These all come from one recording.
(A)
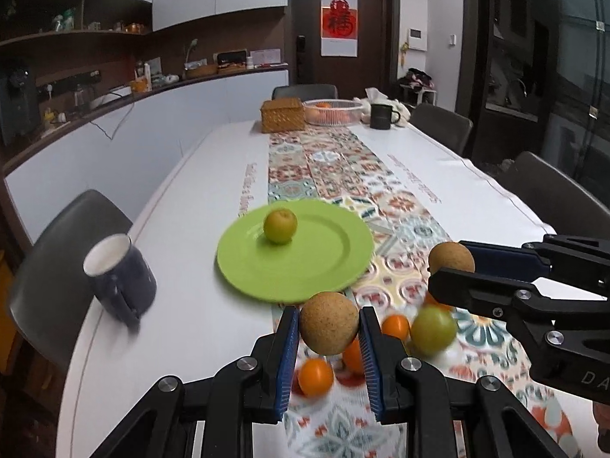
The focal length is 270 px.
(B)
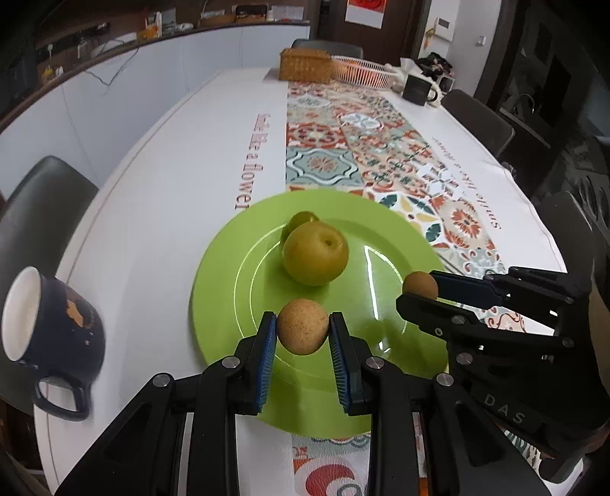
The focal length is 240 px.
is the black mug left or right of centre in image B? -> right
